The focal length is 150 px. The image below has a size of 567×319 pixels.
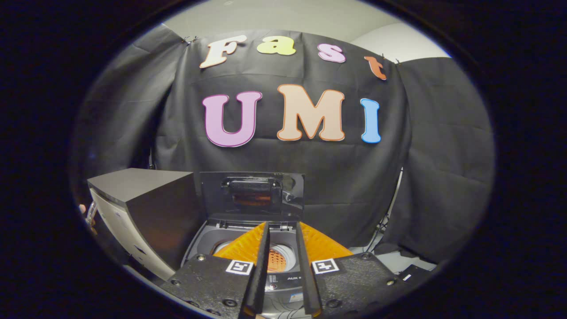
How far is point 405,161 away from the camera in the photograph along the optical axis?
740 mm

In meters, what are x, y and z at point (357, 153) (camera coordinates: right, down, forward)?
(0.363, -0.070, 0.682)

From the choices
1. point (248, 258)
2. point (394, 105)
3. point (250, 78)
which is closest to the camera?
point (248, 258)

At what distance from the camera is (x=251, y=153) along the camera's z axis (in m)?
0.647

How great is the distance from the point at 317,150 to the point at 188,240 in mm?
665

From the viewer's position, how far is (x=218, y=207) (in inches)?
17.32

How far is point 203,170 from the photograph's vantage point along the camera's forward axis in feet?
2.193

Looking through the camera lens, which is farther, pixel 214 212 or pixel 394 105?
pixel 394 105

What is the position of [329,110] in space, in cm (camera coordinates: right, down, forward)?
(19.6, -29.1, 60.8)

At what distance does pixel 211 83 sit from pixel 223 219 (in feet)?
2.419

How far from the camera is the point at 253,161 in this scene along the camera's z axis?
2.154 ft

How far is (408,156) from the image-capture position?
0.716m

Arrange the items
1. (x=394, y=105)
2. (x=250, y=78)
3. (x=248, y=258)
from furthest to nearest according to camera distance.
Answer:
(x=394, y=105), (x=250, y=78), (x=248, y=258)

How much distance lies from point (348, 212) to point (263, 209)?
21.28 inches

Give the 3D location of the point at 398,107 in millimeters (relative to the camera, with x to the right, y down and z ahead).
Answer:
(696, -417, 637)

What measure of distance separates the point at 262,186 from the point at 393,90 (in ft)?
3.309

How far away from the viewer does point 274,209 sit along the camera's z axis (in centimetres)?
46.0

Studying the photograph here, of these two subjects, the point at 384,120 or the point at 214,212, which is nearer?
the point at 214,212

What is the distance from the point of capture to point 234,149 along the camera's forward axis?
644 mm

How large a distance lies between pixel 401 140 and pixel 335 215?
2.200 feet

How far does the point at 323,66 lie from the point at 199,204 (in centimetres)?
93.2

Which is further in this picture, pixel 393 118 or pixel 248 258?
pixel 393 118

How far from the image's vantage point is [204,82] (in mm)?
555
